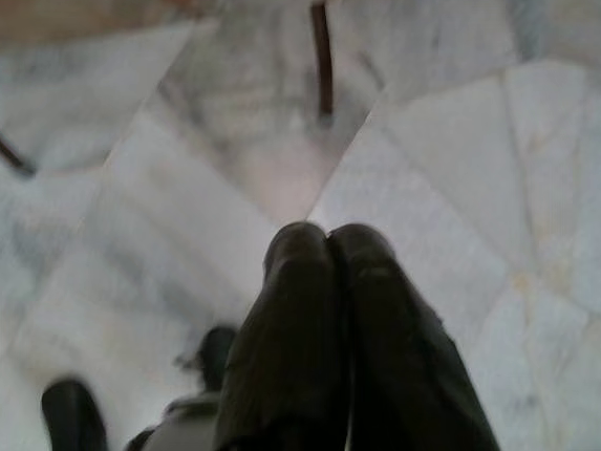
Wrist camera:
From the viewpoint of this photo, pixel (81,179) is 634 millimetres away.
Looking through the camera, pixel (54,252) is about 625 millimetres away.
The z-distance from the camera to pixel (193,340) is 633 millimetres.
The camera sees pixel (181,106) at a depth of 656 millimetres.
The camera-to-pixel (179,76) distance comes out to 658 millimetres.
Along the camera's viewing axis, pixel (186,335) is 632 millimetres out.
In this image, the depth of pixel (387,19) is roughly 689 millimetres.
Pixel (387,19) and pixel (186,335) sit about 605 millimetres from each other.
